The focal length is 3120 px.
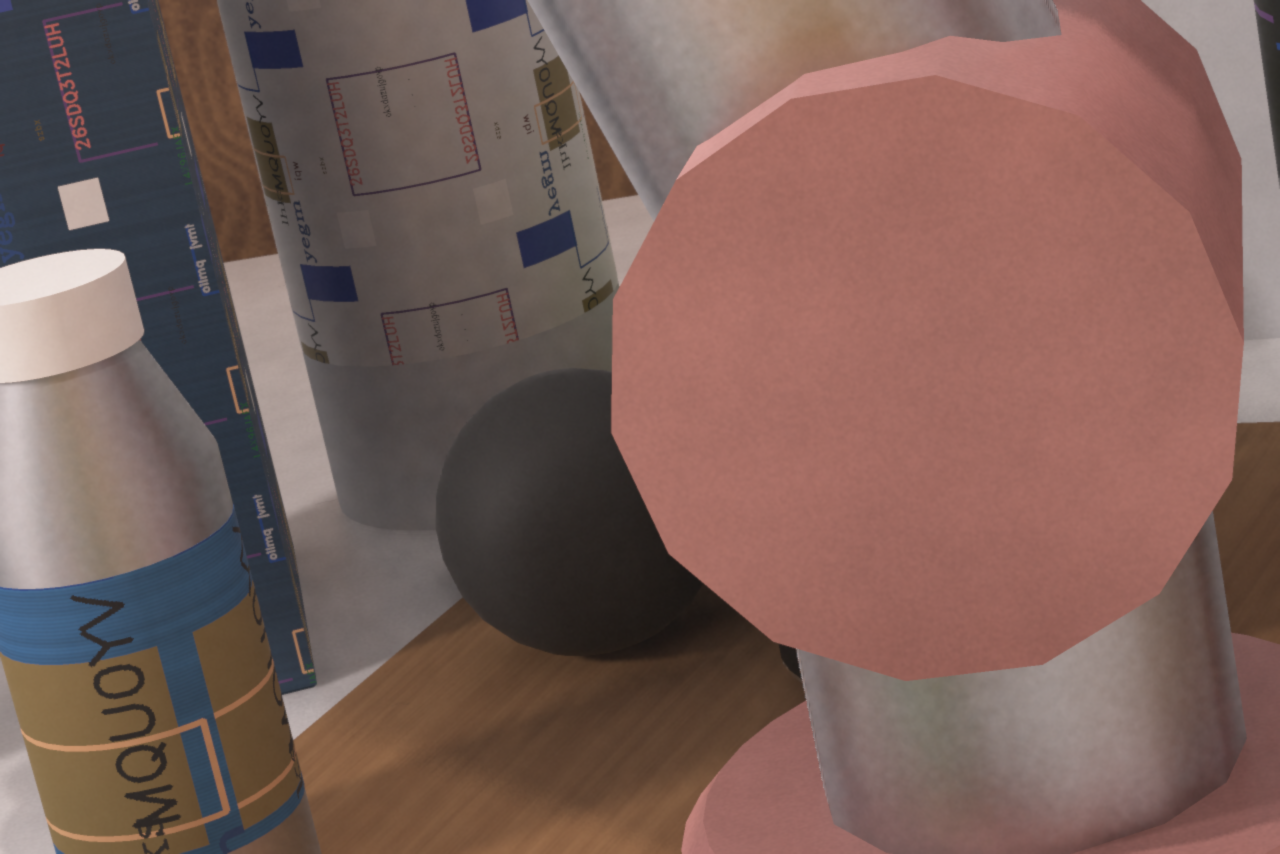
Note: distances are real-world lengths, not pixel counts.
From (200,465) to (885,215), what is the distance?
173 millimetres

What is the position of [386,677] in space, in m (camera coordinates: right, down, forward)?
(-0.051, 0.051, 0.632)

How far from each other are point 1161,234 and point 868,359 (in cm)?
4.0

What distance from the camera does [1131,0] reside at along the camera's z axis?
452 mm

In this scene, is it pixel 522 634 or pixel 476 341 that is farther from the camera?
pixel 476 341

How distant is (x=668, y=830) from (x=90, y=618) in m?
0.106

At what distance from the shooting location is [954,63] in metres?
0.385

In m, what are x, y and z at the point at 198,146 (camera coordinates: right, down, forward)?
(-0.149, -0.095, 1.054)

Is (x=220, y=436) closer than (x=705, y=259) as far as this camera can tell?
No

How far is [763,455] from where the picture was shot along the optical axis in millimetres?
398

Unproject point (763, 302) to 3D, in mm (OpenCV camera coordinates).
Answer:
(15, -16, 391)

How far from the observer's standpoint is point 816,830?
446mm

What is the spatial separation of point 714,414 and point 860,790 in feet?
0.225

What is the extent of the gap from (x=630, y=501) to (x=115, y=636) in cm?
11.6

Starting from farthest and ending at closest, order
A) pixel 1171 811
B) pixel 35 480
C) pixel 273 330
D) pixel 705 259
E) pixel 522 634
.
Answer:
pixel 273 330 → pixel 522 634 → pixel 35 480 → pixel 1171 811 → pixel 705 259

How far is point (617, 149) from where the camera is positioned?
0.421 metres

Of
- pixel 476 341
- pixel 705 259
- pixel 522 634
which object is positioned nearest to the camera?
pixel 705 259

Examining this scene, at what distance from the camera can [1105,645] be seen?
1.370 feet

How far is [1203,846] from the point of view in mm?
419

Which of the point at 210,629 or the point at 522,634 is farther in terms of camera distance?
the point at 522,634

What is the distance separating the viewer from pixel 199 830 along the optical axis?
0.525m

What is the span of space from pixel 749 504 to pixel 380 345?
30.9 centimetres

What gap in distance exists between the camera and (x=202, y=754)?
0.523m
